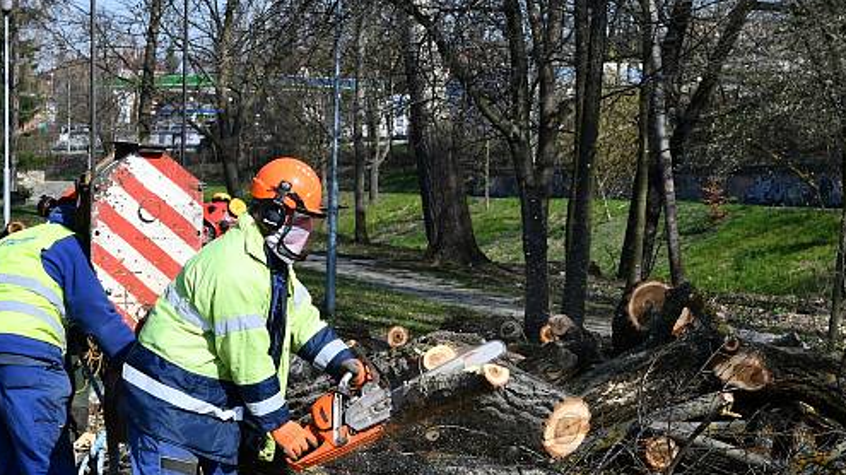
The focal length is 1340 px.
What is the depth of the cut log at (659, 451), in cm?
655.5
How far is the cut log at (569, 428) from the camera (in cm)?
677.5
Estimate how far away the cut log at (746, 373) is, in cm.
698.0
